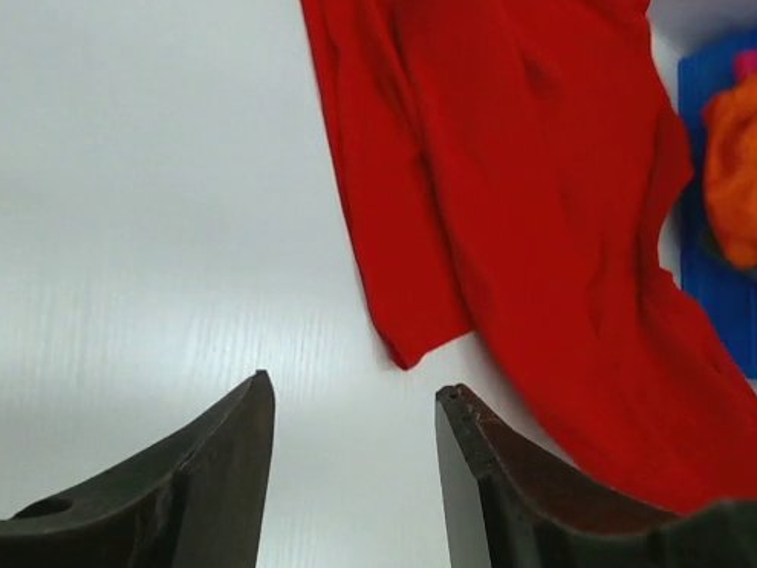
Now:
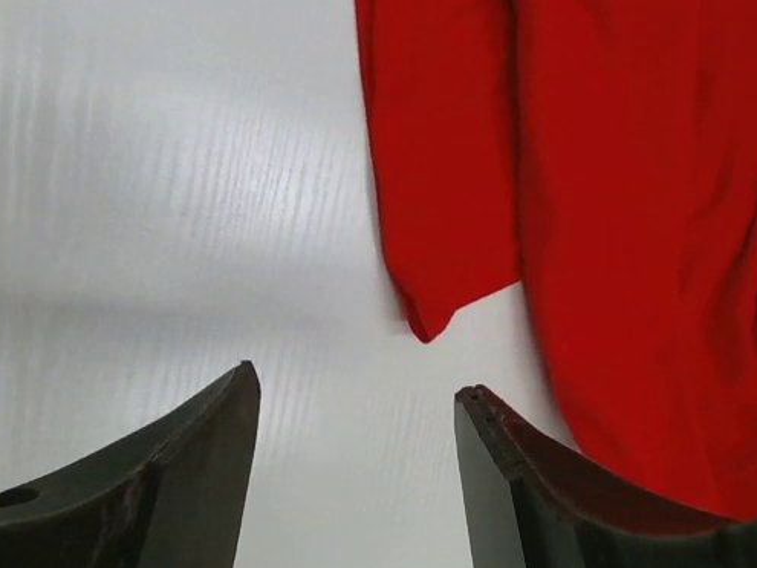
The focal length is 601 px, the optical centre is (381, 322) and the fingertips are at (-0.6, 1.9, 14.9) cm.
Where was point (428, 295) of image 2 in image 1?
[404, 336]
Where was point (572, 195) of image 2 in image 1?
[495, 270]
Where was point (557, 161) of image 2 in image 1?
[479, 250]
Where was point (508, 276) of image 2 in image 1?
[462, 327]
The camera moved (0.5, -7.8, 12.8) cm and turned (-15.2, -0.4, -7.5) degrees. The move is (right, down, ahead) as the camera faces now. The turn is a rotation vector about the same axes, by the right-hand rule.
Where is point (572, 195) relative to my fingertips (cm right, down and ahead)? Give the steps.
In image 1: (495, 270)
Lens distortion: small
Corrected for the turn = (495, 270) rotated by (15.2, 0.4, 7.5) degrees = (523, 119)
Shift in y = 119 - 195 = -76 px
Pixels from centre = 119 - 322 = -203 px
Depth = (focal length * move down - pixels from centre * move ahead) / shift = (601 * (-7.8) - (-203) * 12.8) / (-76) = (-4687.8 - (-2598.4)) / (-76) = -2089.4 / (-76) = 27.5 cm
Right of the camera = (x - centre x) * depth / focal length = (572 - 381) * 27.5 / 601 = 8.7 cm
Down from the camera = (y - centre y) * depth / focal length = (195 - 322) * 27.5 / 601 = -5.8 cm
From the fingertips = (right, down, depth) - fingertips = (8.7, -5.8, 27.5) - (-0.6, 1.9, 14.9) = (9.3, -7.7, 12.6) cm
Between the fingers? no
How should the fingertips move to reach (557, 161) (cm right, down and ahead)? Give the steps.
In image 1: (479, 250)
Lens distortion: small
Corrected for the turn = (479, 250) rotated by (15.2, 0.4, 7.5) degrees = (510, 94)
Shift in y = 94 - 161 = -67 px
Pixels from centre = 94 - 322 = -228 px
Depth = (focal length * move down - pixels from centre * move ahead) / shift = (601 * (-7.8) - (-228) * 12.8) / (-67) = (-4687.8 - (-2918.4)) / (-67) = -1769.4 / (-67) = 26.4 cm
Right of the camera = (x - centre x) * depth / focal length = (557 - 381) * 26.4 / 601 = 7.7 cm
Down from the camera = (y - centre y) * depth / focal length = (161 - 322) * 26.4 / 601 = -7.1 cm
From the fingertips = (right, down, depth) - fingertips = (7.7, -7.1, 26.4) - (-0.6, 1.9, 14.9) = (8.3, -9.0, 11.5) cm
Between the fingers? no
